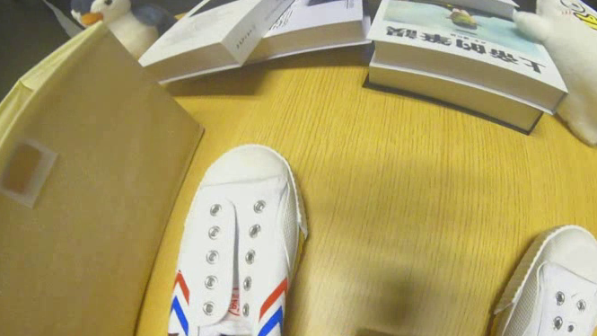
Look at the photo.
Operator: Depth estimate for the point at (425, 192), please. In inches, please. Leave out the unit.
Robot: 8.4
Operator: closer one? the point at (211, 267) / the point at (277, 36)
Robot: point at (211, 267)
Operator: camera to the point at (34, 269) distance pls
In inches, please. Leave out the unit.
Robot: 4.5
Operator: Of the point at (211, 316) and the point at (120, 200), which has the smaller depth?
Robot: point at (211, 316)
Operator: Camera-to-point at (482, 334) range, in inches? Leave out the unit.
Robot: 5.7
Operator: distance the point at (120, 200) and the point at (211, 316)
In inches, please. Leave out the unit.
Robot: 4.8
